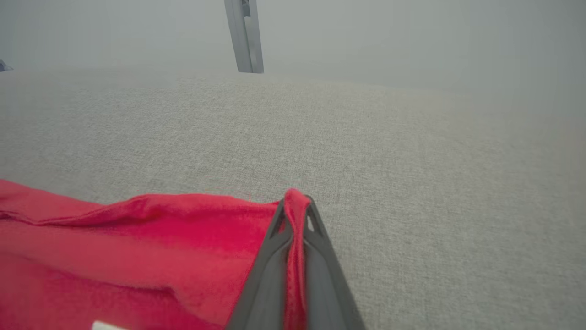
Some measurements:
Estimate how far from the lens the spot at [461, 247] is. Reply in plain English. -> 13.2 cm.
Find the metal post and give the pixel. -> [242, 37]
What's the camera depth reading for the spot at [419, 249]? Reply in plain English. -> The camera is 13.0 cm from the spot at [419, 249].
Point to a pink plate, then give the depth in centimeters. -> There isn't a pink plate in this view.
